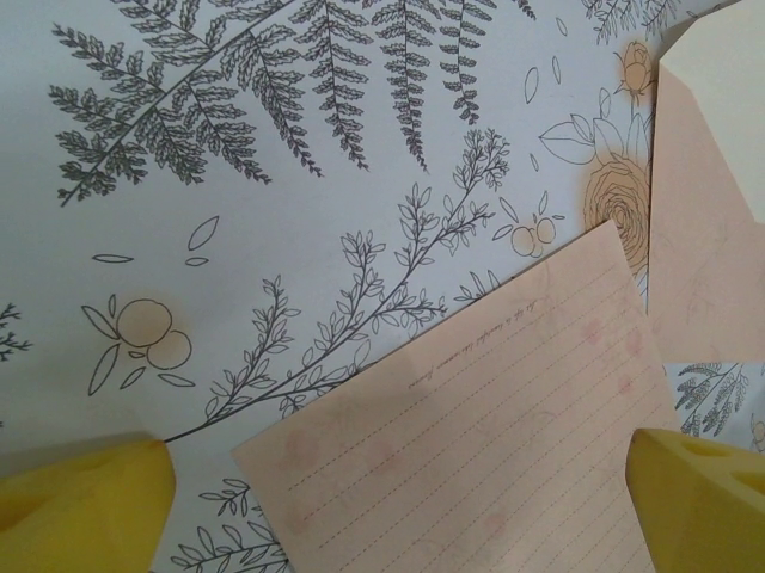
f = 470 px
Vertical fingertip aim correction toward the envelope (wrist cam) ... Up
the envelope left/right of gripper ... Right
